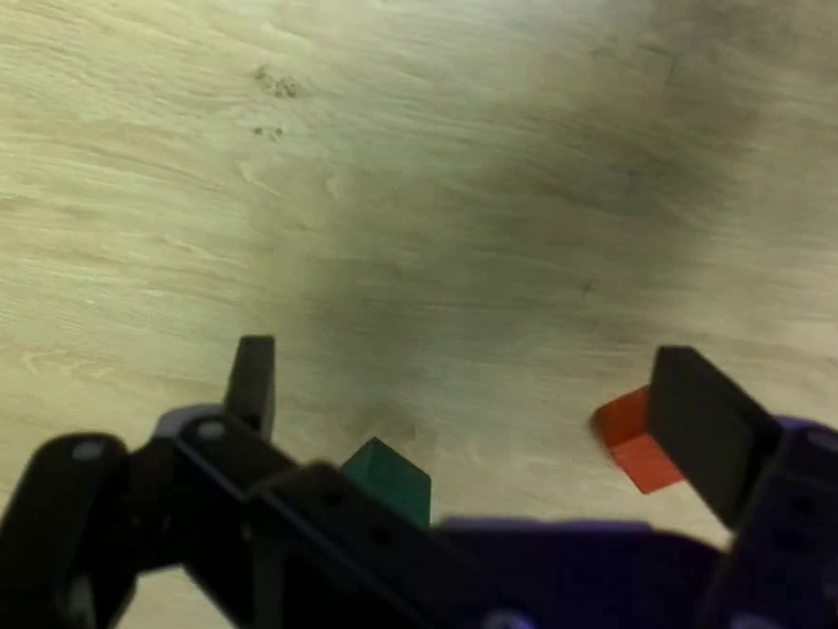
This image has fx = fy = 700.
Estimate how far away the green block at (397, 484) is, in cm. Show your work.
Real size: about 6.0 cm
Edge pixels: (354, 453), (430, 507)
Size in pixels = sqrt((430 - 354)^2 + (507 - 453)^2) = 93 px
Distance = focal length * real size / size in pixels = 700 * 6.0 / 93 = 45.2 cm
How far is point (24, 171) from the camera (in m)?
0.424
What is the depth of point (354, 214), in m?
0.396
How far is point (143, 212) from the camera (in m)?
0.421
